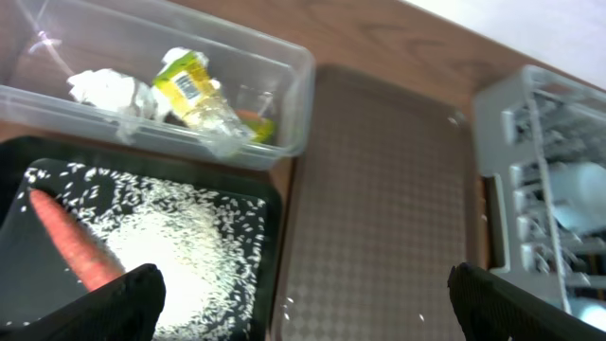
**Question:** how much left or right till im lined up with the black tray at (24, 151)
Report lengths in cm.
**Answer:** left 28.4 cm

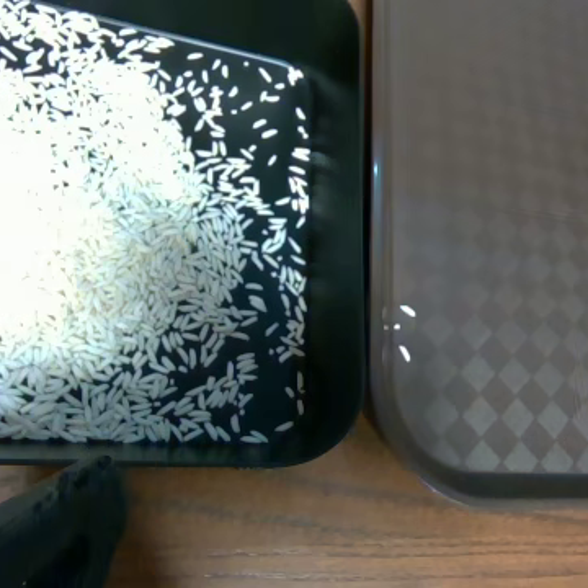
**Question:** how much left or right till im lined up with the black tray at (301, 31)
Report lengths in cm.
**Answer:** left 2.9 cm

